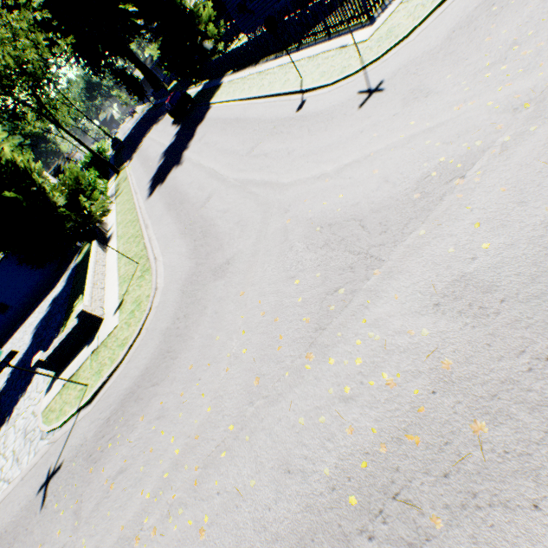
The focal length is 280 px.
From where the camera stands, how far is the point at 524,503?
8.09ft

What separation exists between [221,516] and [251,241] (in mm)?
5530

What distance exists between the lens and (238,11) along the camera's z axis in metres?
21.6

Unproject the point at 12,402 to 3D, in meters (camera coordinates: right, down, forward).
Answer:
(-12.03, 5.89, 12.73)

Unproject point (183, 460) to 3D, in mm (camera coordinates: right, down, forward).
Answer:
(-1615, 3353, 4968)

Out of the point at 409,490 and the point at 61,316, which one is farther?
the point at 61,316

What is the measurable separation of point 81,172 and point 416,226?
20983 mm

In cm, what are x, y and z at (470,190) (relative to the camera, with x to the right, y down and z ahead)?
(307, -132, 434)

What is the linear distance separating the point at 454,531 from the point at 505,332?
2063 millimetres

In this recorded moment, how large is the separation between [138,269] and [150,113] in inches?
2148

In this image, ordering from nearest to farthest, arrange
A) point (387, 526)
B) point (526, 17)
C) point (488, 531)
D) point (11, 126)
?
point (488, 531)
point (387, 526)
point (526, 17)
point (11, 126)

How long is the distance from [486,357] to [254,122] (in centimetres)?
1254

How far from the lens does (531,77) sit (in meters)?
4.73

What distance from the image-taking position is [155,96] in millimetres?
58246

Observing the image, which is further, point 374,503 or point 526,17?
point 526,17

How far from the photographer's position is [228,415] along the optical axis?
4.90 m

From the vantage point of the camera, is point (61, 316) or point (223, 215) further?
point (61, 316)

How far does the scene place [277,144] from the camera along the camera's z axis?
969 centimetres

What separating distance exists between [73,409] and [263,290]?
7405 mm

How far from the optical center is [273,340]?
17.0 feet

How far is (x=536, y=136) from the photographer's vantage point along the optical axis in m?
4.14

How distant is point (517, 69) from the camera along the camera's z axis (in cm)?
500

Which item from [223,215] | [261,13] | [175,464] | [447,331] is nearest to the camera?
[447,331]
